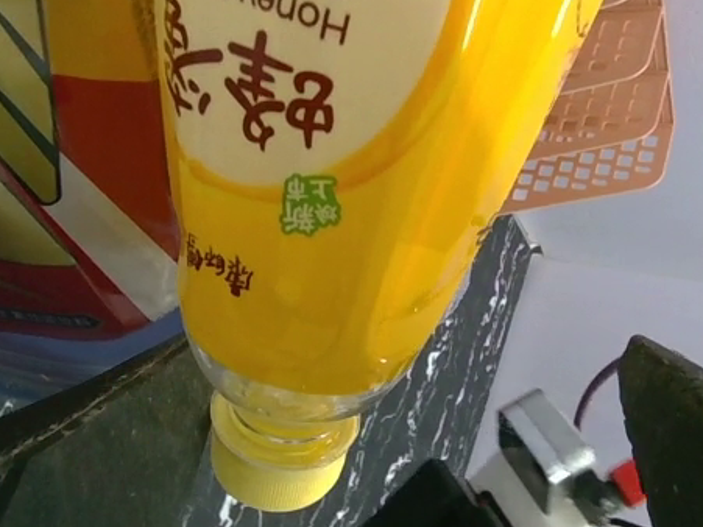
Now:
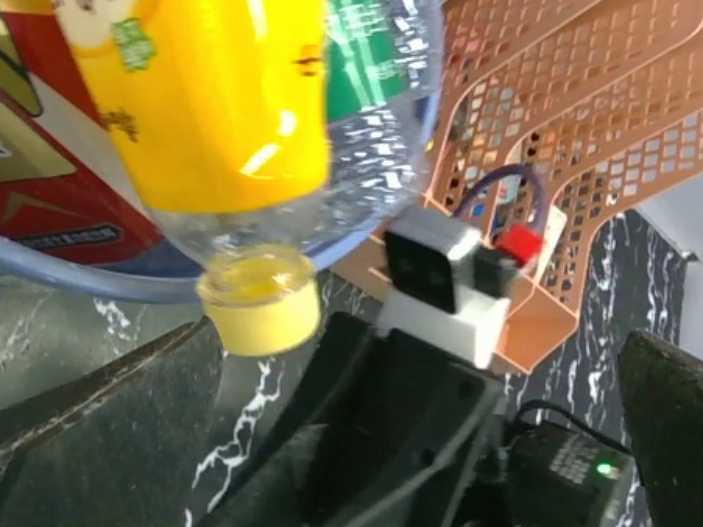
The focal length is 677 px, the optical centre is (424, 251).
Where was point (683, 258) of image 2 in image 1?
[530, 249]
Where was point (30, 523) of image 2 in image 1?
on the gripper
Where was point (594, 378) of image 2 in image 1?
[432, 354]
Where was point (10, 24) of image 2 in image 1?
[59, 88]
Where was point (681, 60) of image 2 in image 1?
[606, 88]
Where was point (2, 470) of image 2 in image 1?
on the gripper
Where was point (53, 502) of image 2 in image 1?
on the gripper
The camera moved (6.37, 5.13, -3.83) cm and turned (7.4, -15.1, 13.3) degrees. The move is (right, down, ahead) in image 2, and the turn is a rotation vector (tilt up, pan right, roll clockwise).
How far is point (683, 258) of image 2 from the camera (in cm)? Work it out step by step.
Match in image 1: (530, 249)
Lens distortion: small
Without the rotation = (530, 249) rotated by (-7.4, 15.1, -13.3) degrees = (732, 291)
Disparity in x = 732 − 683 = 49 px
Pixels from centre = 732 − 424 = 308 px
Depth = (focal length × move right − pixels from centre × move ahead) / disparity = (677 × 6.37 − 308 × (-3.83)) / 49 = (4312.49 − (-1179.64)) / 49 = 5492.13 / 49 = 112.1 cm
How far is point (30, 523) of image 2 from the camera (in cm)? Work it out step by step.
Match in image 1: it moves with the camera, so can't triangulate
Estimated depth ≈ 7.9 cm
